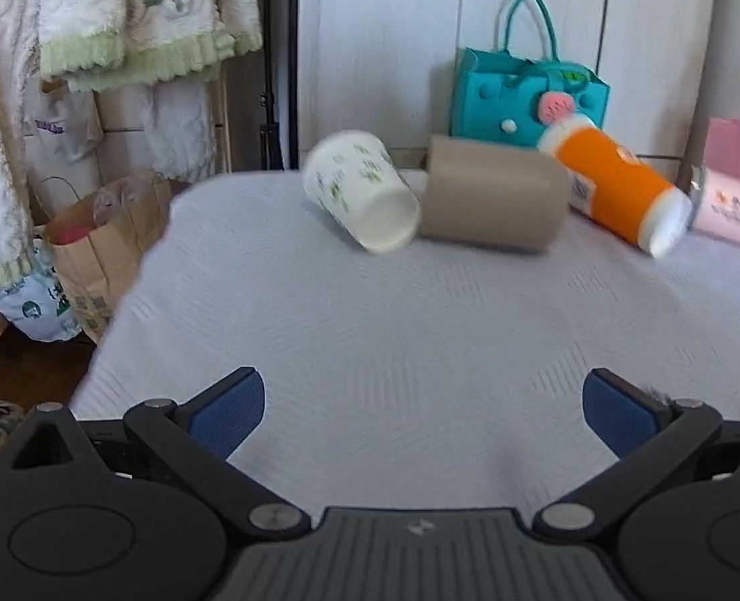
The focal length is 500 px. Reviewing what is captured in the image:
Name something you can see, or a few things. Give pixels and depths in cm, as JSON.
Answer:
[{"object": "bench", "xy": [446, 350], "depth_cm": 26.9}]

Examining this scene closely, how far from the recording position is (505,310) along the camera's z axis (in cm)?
30.0

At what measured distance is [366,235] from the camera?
1.112ft

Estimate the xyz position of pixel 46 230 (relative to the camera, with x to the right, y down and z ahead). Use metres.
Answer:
(-0.691, -0.130, 0.884)

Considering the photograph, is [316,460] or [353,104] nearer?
[316,460]

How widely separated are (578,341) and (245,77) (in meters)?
1.139

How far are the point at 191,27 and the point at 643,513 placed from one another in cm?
74.9

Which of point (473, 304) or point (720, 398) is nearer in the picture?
point (720, 398)

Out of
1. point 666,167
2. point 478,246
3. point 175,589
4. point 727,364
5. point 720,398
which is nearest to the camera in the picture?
point 175,589

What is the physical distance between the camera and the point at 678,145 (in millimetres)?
1105

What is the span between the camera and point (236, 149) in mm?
1189

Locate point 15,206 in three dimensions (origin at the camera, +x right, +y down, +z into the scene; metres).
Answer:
(-0.589, -0.136, 0.652)

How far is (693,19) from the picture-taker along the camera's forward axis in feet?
2.925

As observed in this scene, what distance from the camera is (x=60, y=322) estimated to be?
97.7 centimetres

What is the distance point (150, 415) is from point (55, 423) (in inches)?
0.81

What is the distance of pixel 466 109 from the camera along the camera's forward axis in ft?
2.736

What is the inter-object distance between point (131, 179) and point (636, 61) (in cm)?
120.6

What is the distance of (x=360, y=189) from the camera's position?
328 mm
